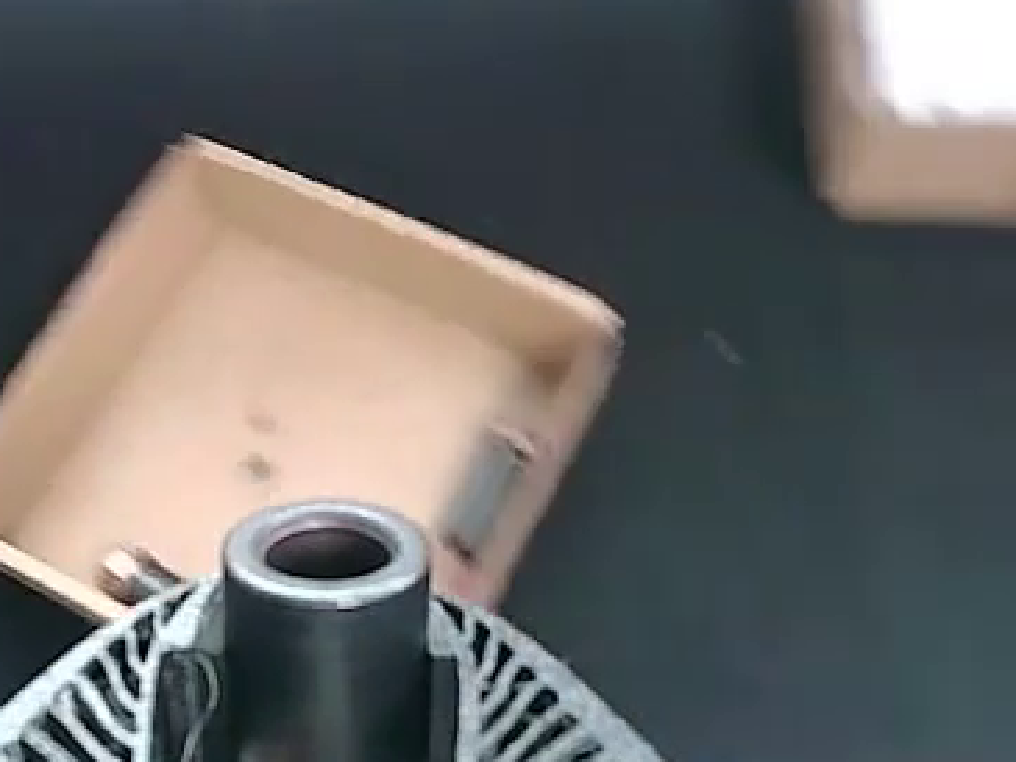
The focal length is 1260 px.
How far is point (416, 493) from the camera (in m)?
0.416
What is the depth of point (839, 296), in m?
0.431
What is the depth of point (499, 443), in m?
0.417
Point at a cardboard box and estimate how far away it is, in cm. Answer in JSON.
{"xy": [268, 340], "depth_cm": 45.1}
